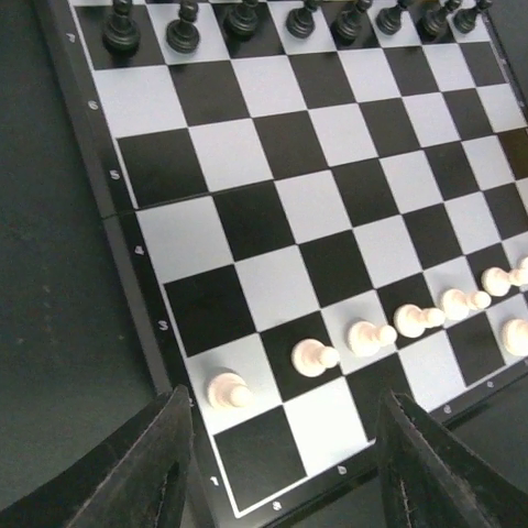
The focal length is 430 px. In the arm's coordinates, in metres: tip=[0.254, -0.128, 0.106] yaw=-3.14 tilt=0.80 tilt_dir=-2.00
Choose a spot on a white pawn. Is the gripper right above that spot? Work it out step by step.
White pawn: pixel (311, 358)
Where the gripper would land: (207, 402)
Error right in the image ≈ 0.042 m
Error up in the image ≈ 0.017 m
Image right, in the arm's axes = (cos(yaw), sin(yaw)) = (cos(-3.14), sin(-3.14)) = (-1.000, -0.002)
Image up, in the arm's axes = (-sin(yaw), cos(yaw)) = (0.002, -1.000)
Move = error right × image right + error up × image up = 0.042 × (-1.000, -0.002) + 0.017 × (0.002, -1.000) = (-0.042, -0.017) m
Goal = tip + move = (0.254, -0.128) + (-0.042, -0.017) = (0.212, -0.145) m
Distance to move = √((-0.042)² + (-0.017)²) = 0.045 m
Lined up (within 0.02 m)? 0.045 ≥ 0.02, so no
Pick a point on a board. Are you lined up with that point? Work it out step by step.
Board: pixel (293, 189)
Where the gripper would land: (207, 402)
Error right in the image ≈ 0.036 m
Error up in the image ≈ 0.095 m
Image right, in the arm's axes = (cos(yaw), sin(yaw)) = (cos(-3.14), sin(-3.14)) = (-1.000, -0.002)
Image up, in the arm's axes = (-sin(yaw), cos(yaw)) = (0.002, -1.000)
Move = error right × image right + error up × image up = 0.036 × (-1.000, -0.002) + 0.095 × (0.002, -1.000) = (-0.036, -0.095) m
Goal = tip + move = (0.254, -0.128) + (-0.036, -0.095) = (0.218, -0.223) m
Distance to move = √((-0.036)² + (-0.095)²) = 0.102 m
Lined up (within 0.02 m)? 0.102 ≥ 0.02, so no
